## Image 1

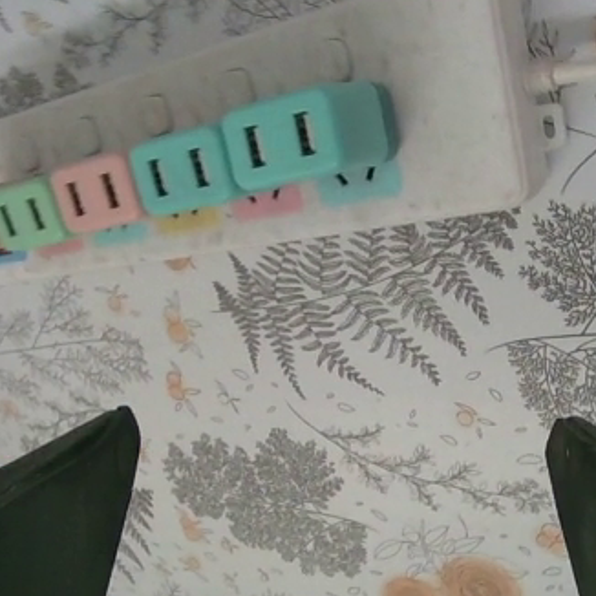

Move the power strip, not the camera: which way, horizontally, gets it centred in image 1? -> left
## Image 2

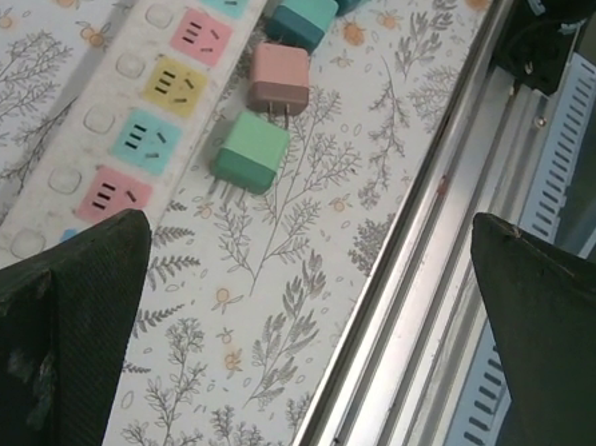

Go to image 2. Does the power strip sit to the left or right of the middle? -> left
